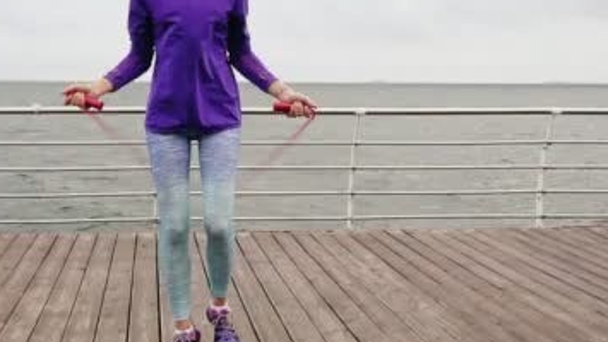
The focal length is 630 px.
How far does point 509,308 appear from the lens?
3.42m

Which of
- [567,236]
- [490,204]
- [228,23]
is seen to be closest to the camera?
[228,23]

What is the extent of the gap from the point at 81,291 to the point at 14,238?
4.73ft

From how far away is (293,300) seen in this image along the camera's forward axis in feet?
11.1

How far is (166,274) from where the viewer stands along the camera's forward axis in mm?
2459

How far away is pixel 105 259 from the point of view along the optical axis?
399cm

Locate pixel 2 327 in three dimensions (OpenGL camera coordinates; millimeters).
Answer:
(-1384, -723, -2802)

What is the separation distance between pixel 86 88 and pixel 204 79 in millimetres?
452

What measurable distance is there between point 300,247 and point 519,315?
1617mm

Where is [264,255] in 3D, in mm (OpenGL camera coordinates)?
(-270, -562, -4244)

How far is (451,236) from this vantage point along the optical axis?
4.96 m

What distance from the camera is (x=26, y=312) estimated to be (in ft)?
9.88

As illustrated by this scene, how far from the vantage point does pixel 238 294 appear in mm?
3429

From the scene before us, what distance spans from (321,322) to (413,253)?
1.51 meters

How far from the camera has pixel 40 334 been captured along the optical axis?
2.75 meters

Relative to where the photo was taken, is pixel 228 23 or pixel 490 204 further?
pixel 490 204

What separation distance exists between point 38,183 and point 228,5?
68.9ft

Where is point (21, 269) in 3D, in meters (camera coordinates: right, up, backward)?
(-1.72, -0.60, -3.71)

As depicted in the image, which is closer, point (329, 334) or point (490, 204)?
point (329, 334)

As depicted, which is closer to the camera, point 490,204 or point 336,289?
point 336,289

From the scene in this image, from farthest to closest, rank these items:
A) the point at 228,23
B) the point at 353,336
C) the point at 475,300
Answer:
the point at 475,300 → the point at 353,336 → the point at 228,23

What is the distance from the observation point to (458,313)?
3307 millimetres

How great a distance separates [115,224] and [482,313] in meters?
14.5
